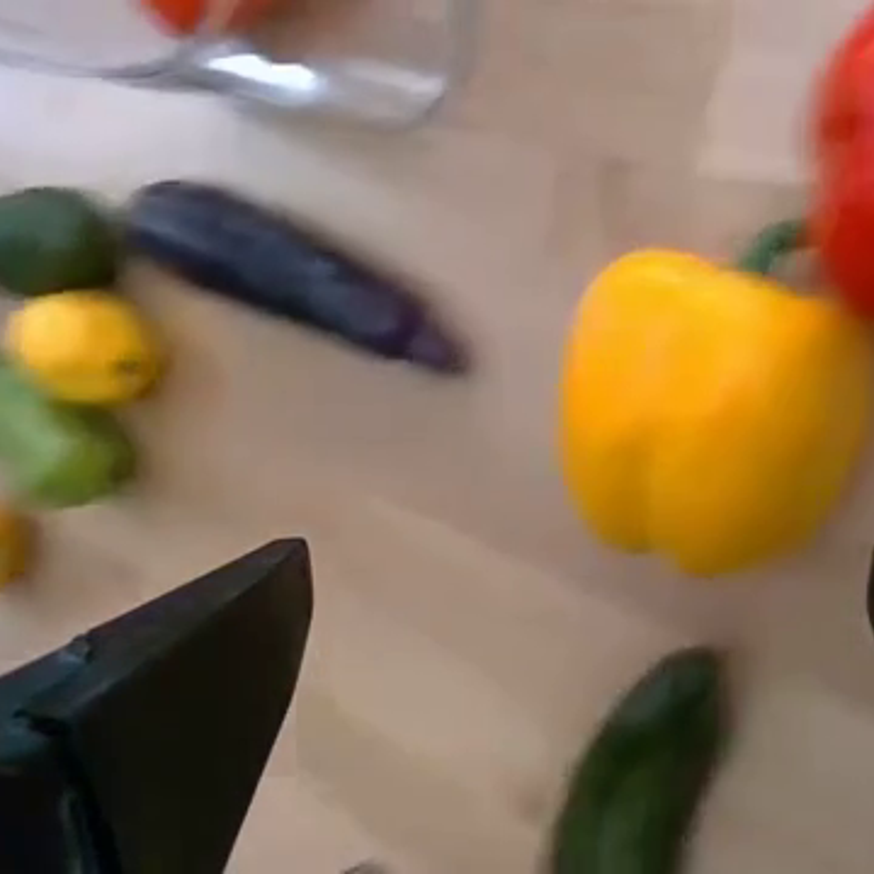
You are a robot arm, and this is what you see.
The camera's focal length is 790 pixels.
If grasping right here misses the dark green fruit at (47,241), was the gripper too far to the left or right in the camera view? right
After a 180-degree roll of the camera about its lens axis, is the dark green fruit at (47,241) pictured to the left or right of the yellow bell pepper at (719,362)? right
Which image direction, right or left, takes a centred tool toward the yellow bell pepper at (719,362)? right
